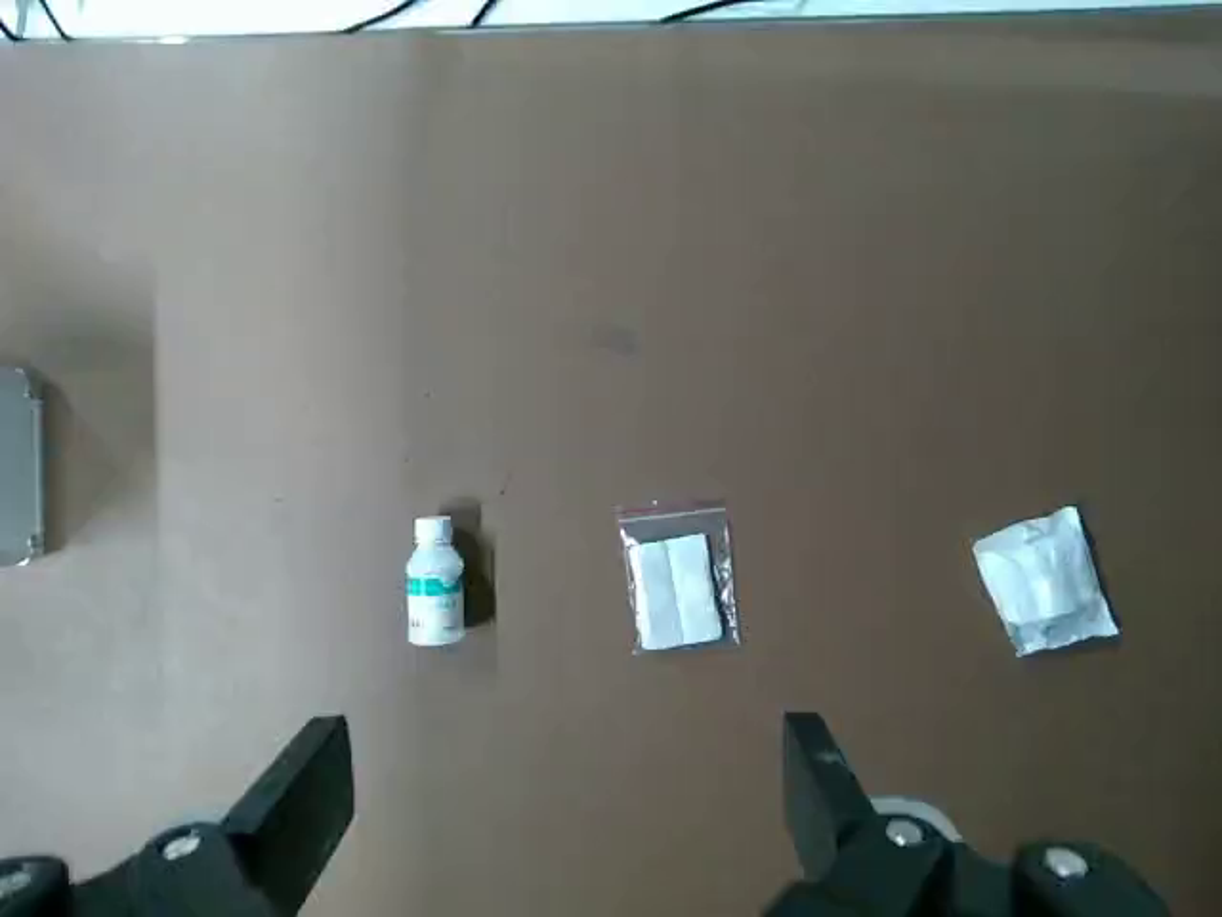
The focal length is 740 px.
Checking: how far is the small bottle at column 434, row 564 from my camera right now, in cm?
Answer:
Estimated at 58.3cm.
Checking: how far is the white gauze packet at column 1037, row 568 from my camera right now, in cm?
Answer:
Estimated at 60.4cm.
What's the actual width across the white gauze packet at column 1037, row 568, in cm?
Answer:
Best guess: 8.7cm.
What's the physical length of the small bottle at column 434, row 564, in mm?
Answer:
around 100mm
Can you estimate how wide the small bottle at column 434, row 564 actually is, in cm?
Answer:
Maybe 4.3cm.
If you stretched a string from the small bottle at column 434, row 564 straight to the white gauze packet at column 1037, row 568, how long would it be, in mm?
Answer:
The distance is about 491mm.
